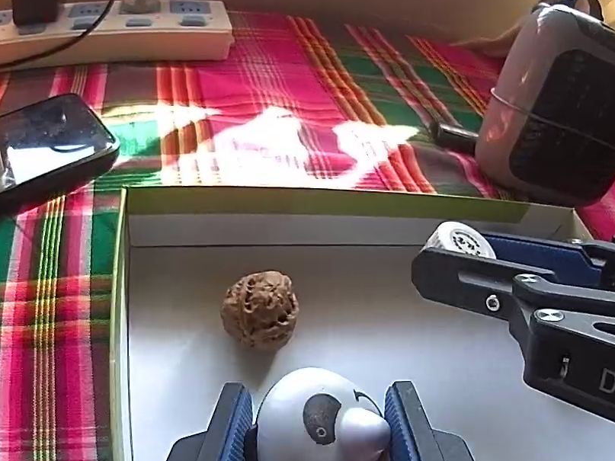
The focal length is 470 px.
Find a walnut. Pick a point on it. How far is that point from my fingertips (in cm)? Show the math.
Where the fingertips would meet: at (315, 398), depth ≈ 13.1 cm
Walnut: at (257, 309), depth ≈ 16.2 cm
Forward = object depth - fingertip depth = 16.2 - 13.1 = 3.1 cm
Right of the fingertips ≈ -2.0 cm
Down from the fingertips ≈ -2.3 cm
Distance = √(forward² + right² + down²) = √(3.1² + (-2.0)² + (-2.3)²) = 4.3 cm
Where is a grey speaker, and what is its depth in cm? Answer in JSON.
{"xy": [568, 117], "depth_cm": 25.1}
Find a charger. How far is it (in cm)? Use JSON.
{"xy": [73, 37], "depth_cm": 26.8}
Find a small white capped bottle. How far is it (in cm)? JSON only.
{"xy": [462, 241], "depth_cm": 17.0}
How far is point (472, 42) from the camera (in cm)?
50.0
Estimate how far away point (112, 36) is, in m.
0.280
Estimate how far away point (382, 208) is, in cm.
21.1
